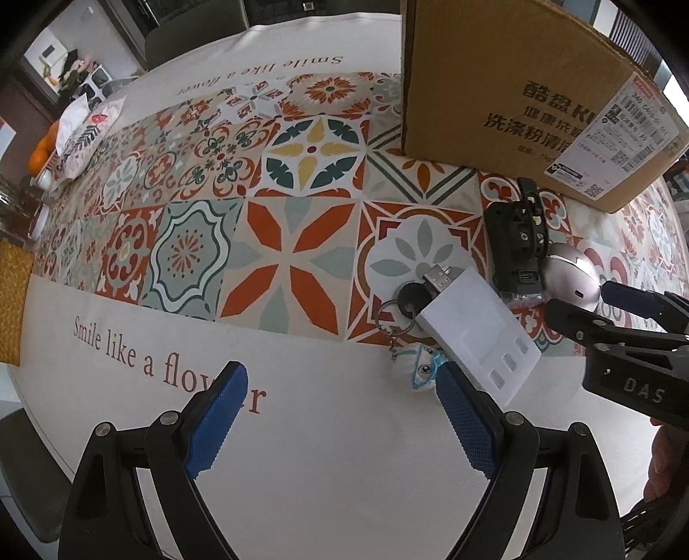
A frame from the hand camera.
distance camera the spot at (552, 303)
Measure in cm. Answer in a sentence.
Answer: Relative to the camera, the spot at (552, 303) sits at a depth of 12.3 centimetres.
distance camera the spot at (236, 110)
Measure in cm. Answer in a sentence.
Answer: Relative to the camera, the spot at (236, 110) sits at a depth of 22.7 centimetres.
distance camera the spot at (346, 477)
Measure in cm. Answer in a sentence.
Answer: Relative to the camera, the spot at (346, 477) sits at a depth of 13.6 centimetres.
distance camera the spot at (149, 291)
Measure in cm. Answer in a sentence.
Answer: Relative to the camera, the spot at (149, 291) sits at a depth of 18.3 centimetres.
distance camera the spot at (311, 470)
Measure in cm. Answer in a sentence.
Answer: Relative to the camera, the spot at (311, 470) sits at a depth of 13.9 centimetres.
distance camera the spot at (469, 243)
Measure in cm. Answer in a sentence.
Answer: Relative to the camera, the spot at (469, 243) sits at a depth of 16.3 centimetres.
